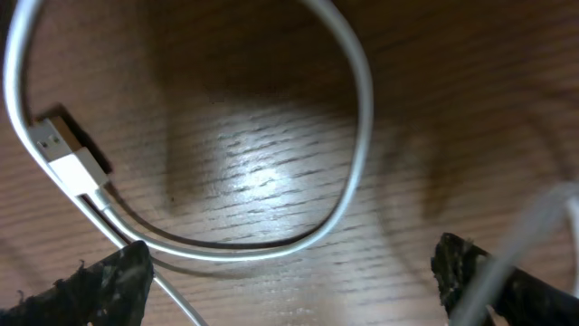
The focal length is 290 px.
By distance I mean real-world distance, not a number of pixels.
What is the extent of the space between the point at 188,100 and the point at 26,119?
0.057 meters

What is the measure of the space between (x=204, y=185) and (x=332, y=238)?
0.051 meters

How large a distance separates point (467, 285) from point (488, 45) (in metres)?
0.065

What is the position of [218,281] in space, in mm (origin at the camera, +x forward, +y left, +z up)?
(126, 29, -51)

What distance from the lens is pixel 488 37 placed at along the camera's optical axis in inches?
3.01

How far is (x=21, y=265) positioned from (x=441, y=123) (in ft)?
0.588

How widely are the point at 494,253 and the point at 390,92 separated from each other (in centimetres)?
7.6

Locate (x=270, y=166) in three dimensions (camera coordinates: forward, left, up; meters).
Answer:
(0.098, 0.006, -0.001)

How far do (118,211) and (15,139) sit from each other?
41mm

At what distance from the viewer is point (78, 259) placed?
125 mm

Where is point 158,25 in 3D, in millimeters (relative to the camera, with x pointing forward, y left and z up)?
(80, 35, 37)

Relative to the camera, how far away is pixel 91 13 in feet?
0.263

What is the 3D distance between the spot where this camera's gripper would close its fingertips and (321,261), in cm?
2.6

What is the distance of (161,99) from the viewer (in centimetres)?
9.0

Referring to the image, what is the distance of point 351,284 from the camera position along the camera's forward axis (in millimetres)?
121

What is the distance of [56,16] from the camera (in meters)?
0.081

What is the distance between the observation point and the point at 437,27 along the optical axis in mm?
76

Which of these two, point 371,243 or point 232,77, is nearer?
point 232,77

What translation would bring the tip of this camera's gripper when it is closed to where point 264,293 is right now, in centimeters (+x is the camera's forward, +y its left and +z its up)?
(3.3, 0.9, -2.3)

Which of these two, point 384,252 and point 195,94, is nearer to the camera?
point 195,94

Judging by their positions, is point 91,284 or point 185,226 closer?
point 91,284

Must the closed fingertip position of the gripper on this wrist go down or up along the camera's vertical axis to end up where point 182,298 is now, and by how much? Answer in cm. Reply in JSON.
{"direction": "down", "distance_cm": 2.7}

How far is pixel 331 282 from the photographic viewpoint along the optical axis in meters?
0.122

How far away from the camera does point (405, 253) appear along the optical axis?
0.367ft

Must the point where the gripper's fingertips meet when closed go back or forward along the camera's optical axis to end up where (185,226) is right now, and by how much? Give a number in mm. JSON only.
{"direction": "forward", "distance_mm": 18}
